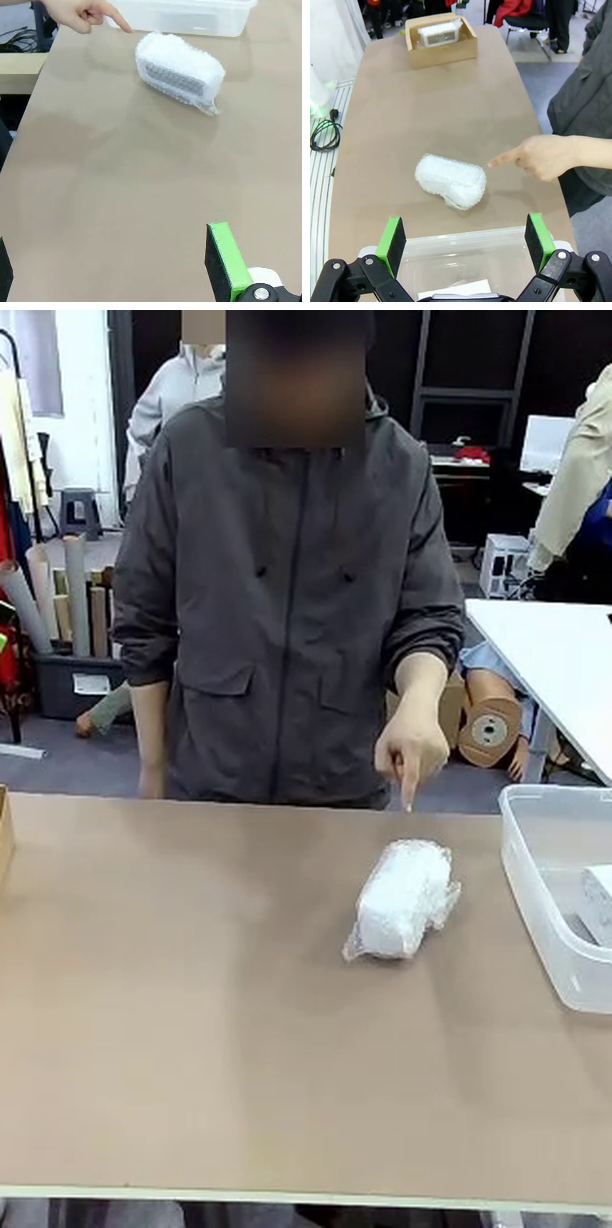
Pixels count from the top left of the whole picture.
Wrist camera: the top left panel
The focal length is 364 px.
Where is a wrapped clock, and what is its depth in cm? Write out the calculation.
Location: (180, 71)
Endpoints: (136, 48), (219, 89)
Span in pixels = √((219 - 136)² + (89 - 48)²) = 93 px
True span ≈ 15.7 cm
Distance = focal length × true span / span in pixels = 364 × 15.7 / 93 = 61.4 cm
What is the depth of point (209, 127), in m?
0.590
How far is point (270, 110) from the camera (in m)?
0.602
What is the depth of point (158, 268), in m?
0.460
